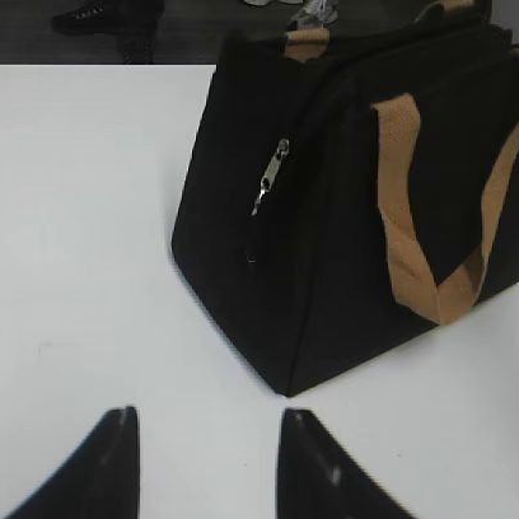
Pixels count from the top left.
**Question:** Forward distance along the tool axis, fingertips to the zipper near (270, 174)? A rough figure will do.
**Answer:** 0.22 metres

**Question:** Tell me the horizontal and vertical moves to align the end effector with the zipper near (270, 174). A rough figure will do.
**Answer:** 0.03 metres right; 0.01 metres up

**Question:** quick check: the bag near (378, 183) left or right of the tool tip
**Answer:** Right

